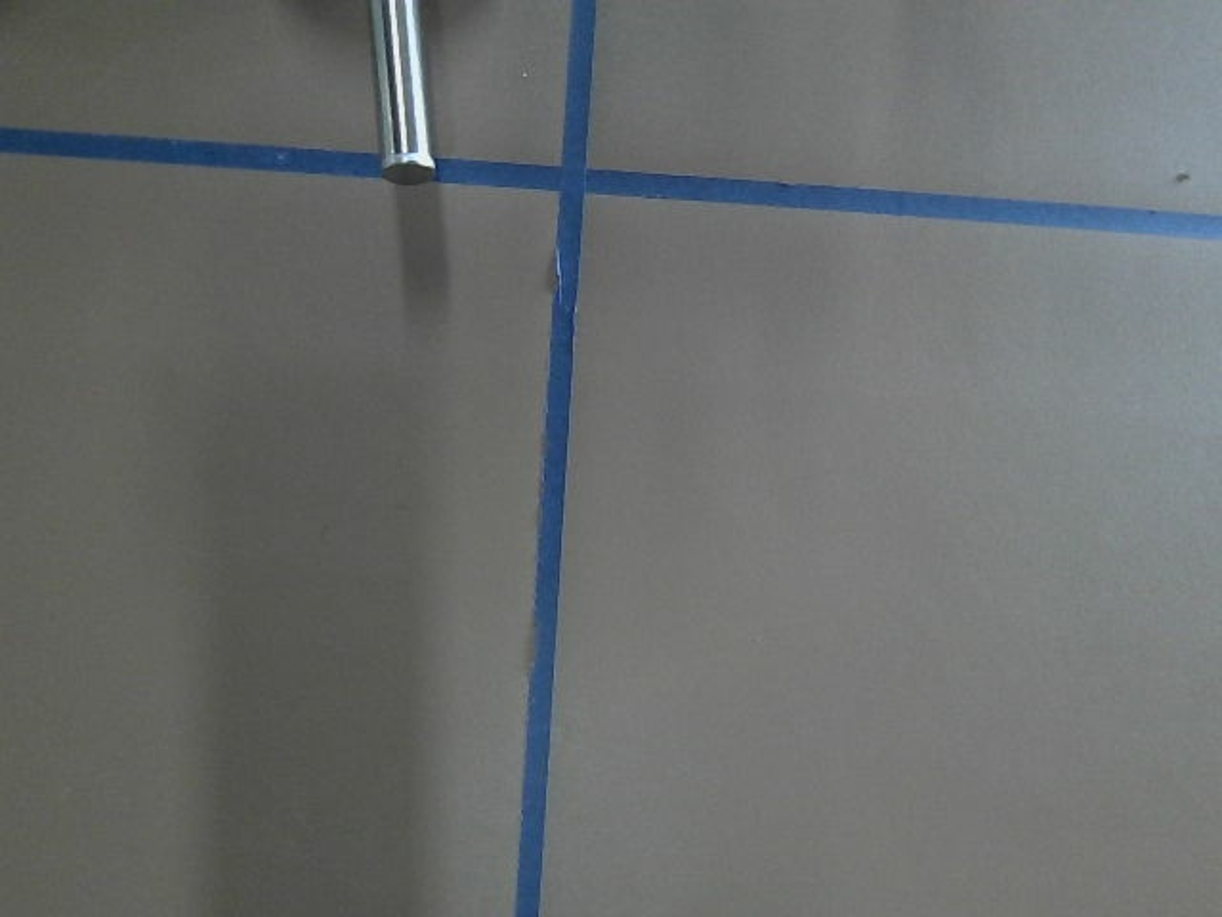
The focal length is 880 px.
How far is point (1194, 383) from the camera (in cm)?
37.6
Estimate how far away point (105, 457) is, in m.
0.357
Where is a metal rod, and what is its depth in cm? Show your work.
Position in the image: (409, 163)
Opposite edges: (377, 93), (425, 89)
Size in pixels = √((425 - 377)² + (93 - 89)²) = 48 px
Physical size ≈ 1.6 cm
Distance from the camera = focal length × physical size / size in pixels = 880 × 1.6 / 48 = 29.3 cm
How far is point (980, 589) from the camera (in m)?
0.374
